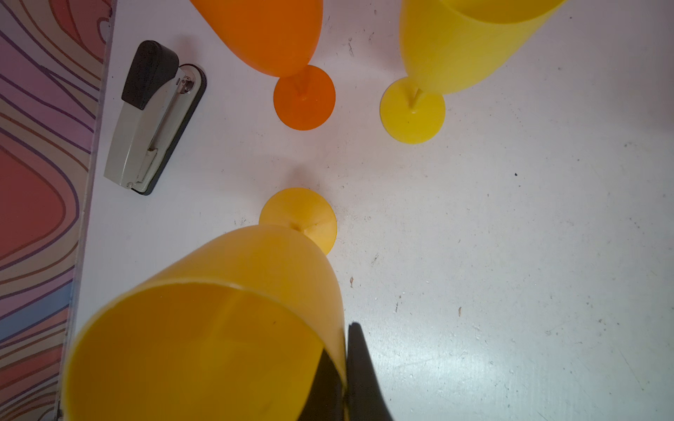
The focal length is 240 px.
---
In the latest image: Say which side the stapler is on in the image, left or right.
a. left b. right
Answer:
a
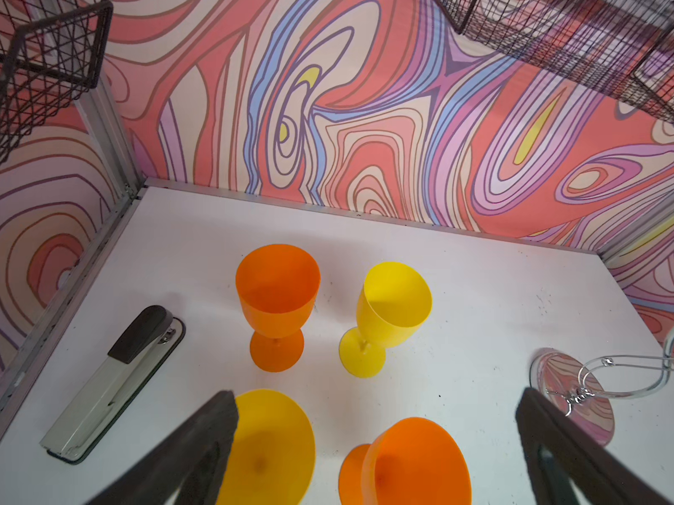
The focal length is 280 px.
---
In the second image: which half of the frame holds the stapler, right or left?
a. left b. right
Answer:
a
